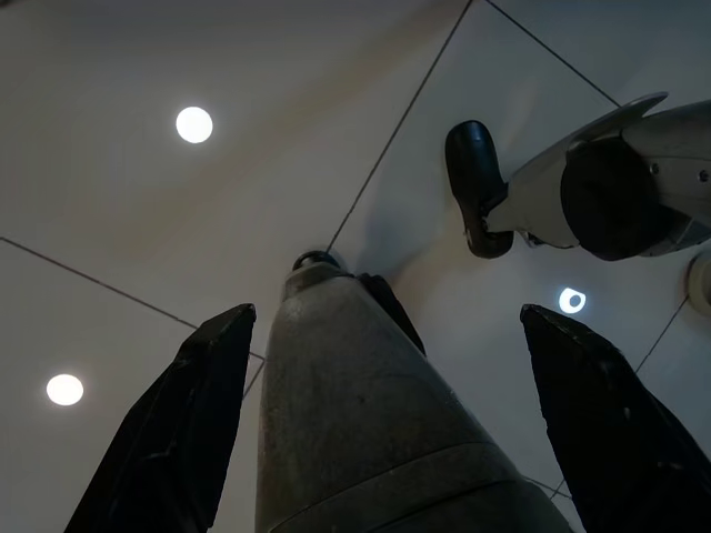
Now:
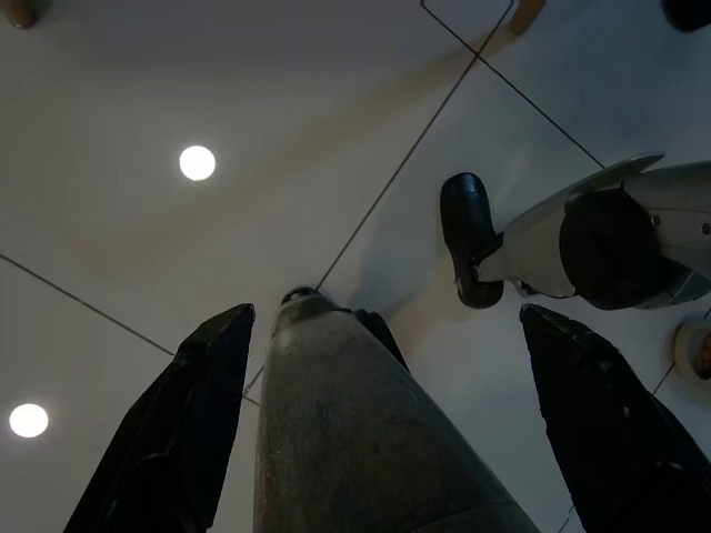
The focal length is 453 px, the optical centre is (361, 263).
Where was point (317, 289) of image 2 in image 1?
[327, 251]
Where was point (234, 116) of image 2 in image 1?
[229, 77]
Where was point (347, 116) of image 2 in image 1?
[344, 68]
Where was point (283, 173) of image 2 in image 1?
[284, 133]
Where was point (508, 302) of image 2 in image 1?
[517, 251]
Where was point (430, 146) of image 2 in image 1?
[432, 93]
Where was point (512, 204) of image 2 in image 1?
[520, 149]
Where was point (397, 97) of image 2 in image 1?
[395, 43]
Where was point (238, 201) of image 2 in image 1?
[241, 165]
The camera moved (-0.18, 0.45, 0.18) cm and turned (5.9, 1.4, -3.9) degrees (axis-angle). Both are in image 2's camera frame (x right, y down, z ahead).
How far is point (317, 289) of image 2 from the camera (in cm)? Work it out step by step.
Same point in image 1: (327, 251)
Lens distortion: small
With the camera's turn undone = (327, 251) rotated by (-5.9, -1.4, 3.9) degrees = (315, 295)
Shift in y = 295 − 289 = 6 px, too small to triangulate
Estimated depth ≈ 63.3 cm
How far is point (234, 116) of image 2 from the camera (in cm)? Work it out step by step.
Same point in image 1: (229, 77)
Lens distortion: small
With the camera's turn undone = (229, 77) rotated by (-5.9, -1.4, 3.9) degrees = (233, 120)
Shift in y = 120 − 116 = 4 px, too small to triangulate
Estimated depth ≈ 57.9 cm
